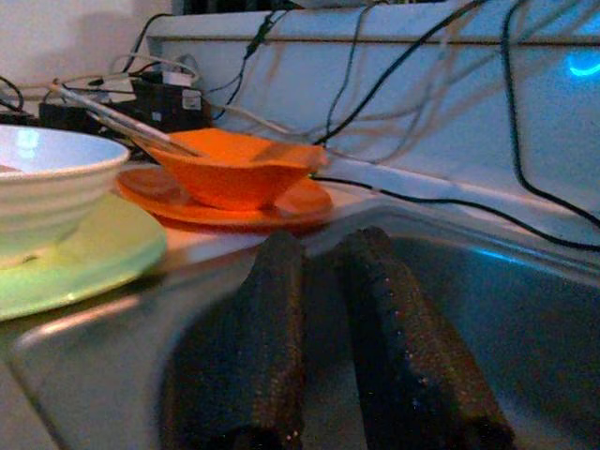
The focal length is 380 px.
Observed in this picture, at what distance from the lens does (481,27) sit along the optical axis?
382mm

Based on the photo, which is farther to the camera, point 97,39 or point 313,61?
point 97,39

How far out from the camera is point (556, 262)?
32.8 centimetres

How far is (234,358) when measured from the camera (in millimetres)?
61

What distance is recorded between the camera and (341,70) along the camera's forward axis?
1.636ft

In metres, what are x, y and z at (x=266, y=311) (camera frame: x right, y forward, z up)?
(-0.006, 0.068, -0.017)

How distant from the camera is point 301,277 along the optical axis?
0.084m

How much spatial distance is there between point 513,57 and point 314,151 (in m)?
0.219

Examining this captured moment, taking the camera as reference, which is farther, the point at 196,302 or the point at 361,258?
the point at 196,302

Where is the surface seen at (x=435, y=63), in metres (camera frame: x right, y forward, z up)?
(0.153, 0.423, 0.176)

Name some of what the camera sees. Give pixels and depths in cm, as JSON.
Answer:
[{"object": "orange plastic bowl", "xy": [235, 169], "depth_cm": 29.8}, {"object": "orange plate", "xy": [282, 209], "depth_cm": 36.5}]

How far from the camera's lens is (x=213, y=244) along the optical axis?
0.283m

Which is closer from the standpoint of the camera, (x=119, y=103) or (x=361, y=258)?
(x=361, y=258)

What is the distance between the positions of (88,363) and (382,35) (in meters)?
0.446

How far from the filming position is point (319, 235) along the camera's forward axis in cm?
32.8

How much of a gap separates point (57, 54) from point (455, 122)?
68.0 centimetres

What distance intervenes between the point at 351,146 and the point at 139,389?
43.3 centimetres

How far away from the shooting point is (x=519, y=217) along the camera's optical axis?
395mm
